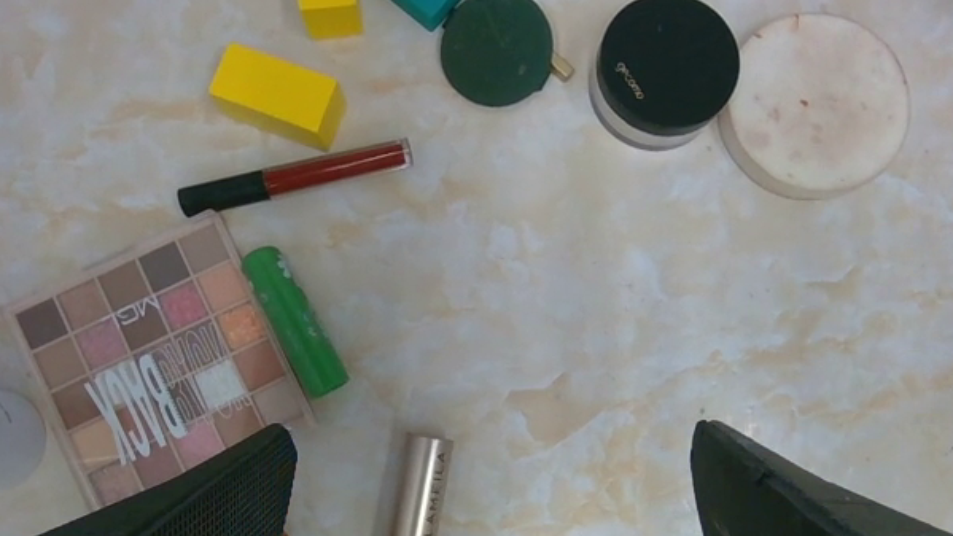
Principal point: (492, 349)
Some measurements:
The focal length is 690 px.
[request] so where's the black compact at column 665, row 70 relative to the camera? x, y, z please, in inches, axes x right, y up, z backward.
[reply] 3.0, 4.8, -11.7
